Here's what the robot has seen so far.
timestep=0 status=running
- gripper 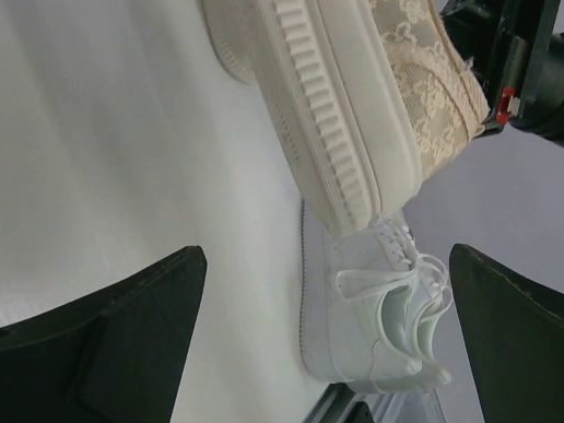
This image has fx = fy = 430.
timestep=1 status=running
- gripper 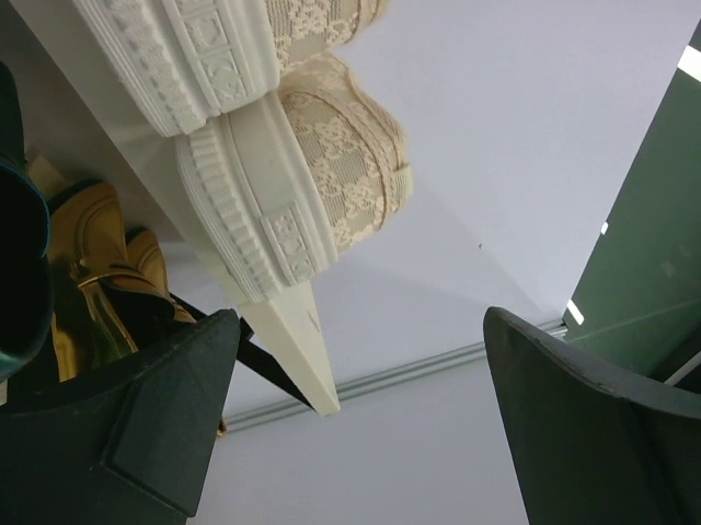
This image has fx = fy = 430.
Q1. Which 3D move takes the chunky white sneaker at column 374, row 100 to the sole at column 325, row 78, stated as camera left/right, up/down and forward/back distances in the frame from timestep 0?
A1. 18 mm left, 7 mm up, 3 mm back.

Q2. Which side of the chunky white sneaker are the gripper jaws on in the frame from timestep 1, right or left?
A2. Right.

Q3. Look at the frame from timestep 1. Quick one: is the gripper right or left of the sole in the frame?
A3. Right.

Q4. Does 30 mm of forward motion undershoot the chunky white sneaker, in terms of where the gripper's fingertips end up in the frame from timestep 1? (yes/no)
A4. Yes.

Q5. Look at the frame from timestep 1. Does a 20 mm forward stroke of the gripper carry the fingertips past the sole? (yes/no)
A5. No.

